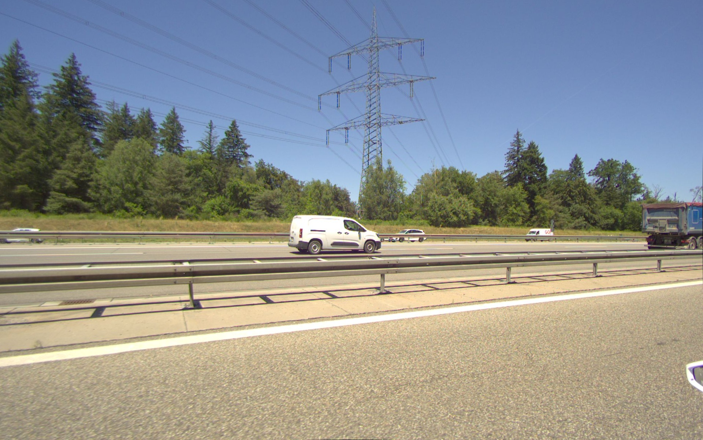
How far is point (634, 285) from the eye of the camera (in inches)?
367

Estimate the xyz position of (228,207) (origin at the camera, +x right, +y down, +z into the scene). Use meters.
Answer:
(-26.45, -3.11, 75.95)

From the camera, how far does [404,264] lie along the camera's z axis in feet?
25.7

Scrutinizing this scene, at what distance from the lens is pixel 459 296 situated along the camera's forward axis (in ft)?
24.0

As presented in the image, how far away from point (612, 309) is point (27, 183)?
7609 cm

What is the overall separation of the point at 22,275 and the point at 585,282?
11553mm

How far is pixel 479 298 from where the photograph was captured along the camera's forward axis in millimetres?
7181

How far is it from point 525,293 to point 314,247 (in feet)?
39.9

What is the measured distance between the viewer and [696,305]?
279 inches

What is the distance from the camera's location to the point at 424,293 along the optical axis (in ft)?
25.2

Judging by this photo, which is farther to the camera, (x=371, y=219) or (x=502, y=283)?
(x=371, y=219)

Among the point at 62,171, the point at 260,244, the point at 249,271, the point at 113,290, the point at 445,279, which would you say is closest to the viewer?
the point at 249,271

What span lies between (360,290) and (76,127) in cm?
8805

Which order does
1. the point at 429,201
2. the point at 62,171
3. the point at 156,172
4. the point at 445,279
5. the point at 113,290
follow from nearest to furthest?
the point at 113,290
the point at 445,279
the point at 62,171
the point at 156,172
the point at 429,201

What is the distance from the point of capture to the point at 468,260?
867 cm

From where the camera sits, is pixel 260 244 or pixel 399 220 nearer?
pixel 260 244

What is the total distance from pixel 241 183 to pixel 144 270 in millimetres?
71554

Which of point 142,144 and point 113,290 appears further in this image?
point 142,144

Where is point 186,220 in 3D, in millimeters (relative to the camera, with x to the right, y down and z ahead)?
(-26107, -358, 56208)

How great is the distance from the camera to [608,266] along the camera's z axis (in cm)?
1369

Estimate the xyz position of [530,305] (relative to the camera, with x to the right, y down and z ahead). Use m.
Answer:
(3.26, 1.48, 6.66)

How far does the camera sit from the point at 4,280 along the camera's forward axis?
4.84m

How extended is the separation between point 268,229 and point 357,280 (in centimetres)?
812
